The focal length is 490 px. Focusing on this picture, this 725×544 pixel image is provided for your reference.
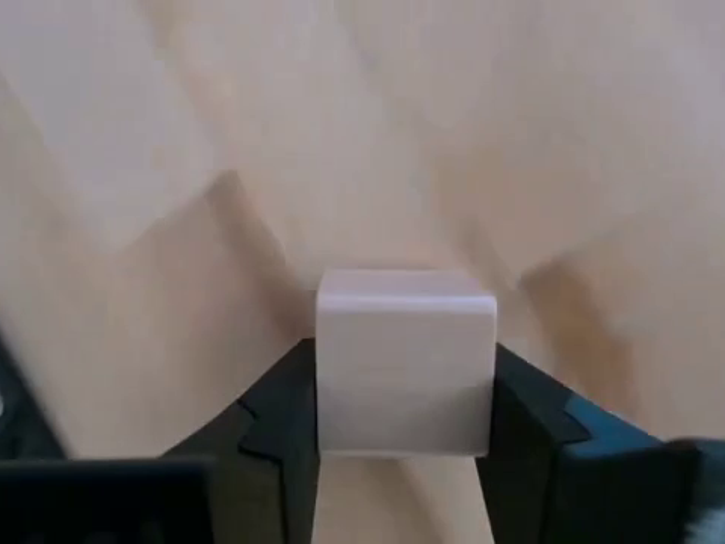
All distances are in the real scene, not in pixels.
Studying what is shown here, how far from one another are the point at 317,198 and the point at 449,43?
1.68 inches

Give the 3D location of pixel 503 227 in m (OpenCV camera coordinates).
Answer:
(0.030, -0.009, 0.104)

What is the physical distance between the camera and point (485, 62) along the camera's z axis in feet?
0.328

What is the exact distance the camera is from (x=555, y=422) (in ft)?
0.223

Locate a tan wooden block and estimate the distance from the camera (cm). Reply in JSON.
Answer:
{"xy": [405, 355], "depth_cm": 8.1}

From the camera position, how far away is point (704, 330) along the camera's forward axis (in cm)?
10.0

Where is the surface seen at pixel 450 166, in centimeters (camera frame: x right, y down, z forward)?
(1.9, -2.2, 10.5)

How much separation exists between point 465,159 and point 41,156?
109 millimetres

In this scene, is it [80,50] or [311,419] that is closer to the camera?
[311,419]

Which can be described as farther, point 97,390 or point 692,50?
point 97,390

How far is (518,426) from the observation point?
7.3 cm

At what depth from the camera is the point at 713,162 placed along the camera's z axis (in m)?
0.095

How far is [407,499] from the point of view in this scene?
0.117 meters

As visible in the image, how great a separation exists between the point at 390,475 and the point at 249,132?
8.8cm

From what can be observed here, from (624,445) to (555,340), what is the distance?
1.76 inches

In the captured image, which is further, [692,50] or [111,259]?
[111,259]

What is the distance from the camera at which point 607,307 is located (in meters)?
0.103

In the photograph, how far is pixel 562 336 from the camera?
0.345ft
